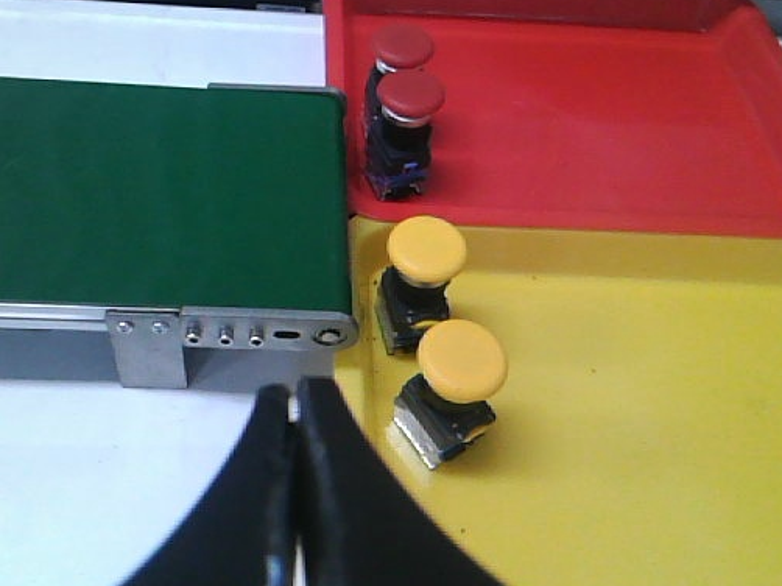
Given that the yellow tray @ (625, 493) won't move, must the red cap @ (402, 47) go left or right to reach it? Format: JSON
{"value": "right"}
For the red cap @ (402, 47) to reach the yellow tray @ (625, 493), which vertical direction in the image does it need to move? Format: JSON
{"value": "down"}
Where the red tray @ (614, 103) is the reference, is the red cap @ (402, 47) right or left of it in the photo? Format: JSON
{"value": "left"}
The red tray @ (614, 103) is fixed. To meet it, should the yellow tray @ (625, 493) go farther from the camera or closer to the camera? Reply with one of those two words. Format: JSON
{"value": "farther"}
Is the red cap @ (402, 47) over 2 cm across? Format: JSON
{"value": true}
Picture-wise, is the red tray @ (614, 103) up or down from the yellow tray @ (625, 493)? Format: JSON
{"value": "up"}
